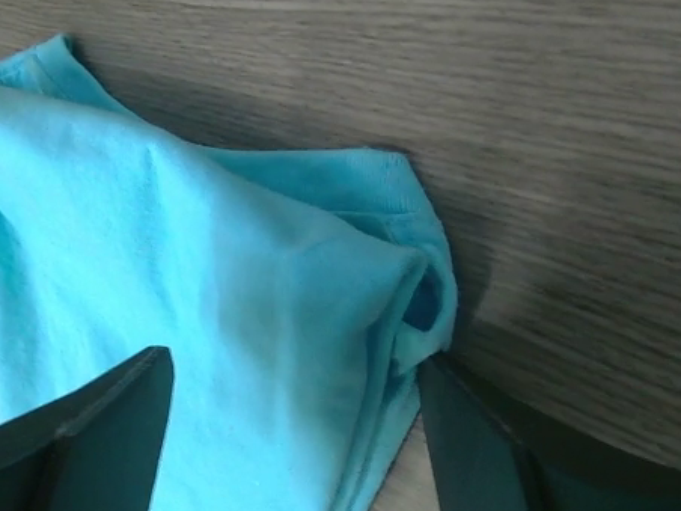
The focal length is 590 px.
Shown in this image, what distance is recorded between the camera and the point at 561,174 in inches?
4.89

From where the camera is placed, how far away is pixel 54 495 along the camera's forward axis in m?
0.076

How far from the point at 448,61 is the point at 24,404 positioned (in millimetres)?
199

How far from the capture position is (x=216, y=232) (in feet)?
0.488

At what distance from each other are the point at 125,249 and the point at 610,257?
12.6cm

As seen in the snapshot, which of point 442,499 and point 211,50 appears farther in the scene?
point 211,50

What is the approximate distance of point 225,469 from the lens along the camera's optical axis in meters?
0.176

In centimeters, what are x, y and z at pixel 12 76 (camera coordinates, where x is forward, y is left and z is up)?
(22.2, 12.6, 6.9)

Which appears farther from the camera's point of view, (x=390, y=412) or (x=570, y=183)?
(x=390, y=412)

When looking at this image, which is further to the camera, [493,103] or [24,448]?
[493,103]

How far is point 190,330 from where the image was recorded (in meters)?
0.167

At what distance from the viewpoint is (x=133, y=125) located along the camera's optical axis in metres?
0.161

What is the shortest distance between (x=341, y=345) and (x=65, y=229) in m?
0.100

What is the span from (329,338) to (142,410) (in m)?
0.045

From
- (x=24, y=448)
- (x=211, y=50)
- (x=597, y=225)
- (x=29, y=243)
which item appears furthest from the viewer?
(x=29, y=243)

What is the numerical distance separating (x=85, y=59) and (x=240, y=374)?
0.144 meters

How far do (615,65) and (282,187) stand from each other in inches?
3.24

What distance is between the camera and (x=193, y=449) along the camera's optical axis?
0.185m

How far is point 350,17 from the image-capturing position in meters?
0.150

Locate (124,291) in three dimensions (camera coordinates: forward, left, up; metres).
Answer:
(0.178, 0.067, -0.011)

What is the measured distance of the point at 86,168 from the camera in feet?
0.541

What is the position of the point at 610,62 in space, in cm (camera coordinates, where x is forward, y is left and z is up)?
(11.6, -5.1, 3.6)

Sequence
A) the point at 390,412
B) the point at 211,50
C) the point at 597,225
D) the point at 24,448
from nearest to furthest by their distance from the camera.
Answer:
1. the point at 24,448
2. the point at 597,225
3. the point at 390,412
4. the point at 211,50
